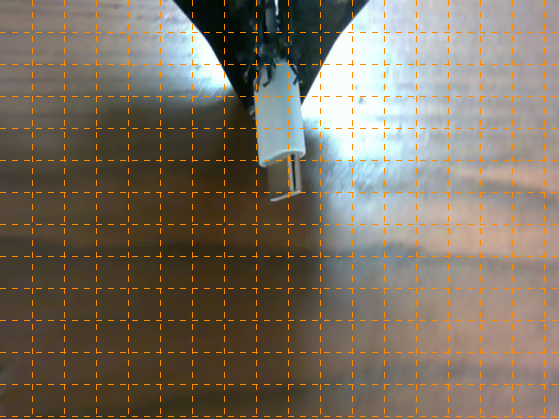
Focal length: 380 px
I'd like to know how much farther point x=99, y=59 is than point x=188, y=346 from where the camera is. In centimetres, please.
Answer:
2.0 cm
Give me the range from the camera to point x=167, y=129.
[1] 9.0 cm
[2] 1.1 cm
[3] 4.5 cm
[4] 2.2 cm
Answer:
1
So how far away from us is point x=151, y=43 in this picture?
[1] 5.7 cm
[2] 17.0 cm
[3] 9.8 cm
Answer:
3
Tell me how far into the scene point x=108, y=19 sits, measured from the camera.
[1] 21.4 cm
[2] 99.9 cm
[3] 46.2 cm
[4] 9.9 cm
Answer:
4
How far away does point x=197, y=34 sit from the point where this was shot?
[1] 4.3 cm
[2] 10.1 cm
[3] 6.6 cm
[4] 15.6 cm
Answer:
2
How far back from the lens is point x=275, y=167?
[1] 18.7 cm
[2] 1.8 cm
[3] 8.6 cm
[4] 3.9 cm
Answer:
3
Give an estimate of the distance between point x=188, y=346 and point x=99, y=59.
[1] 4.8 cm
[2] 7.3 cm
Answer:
2
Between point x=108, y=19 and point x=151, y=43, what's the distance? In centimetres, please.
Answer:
1.4 cm
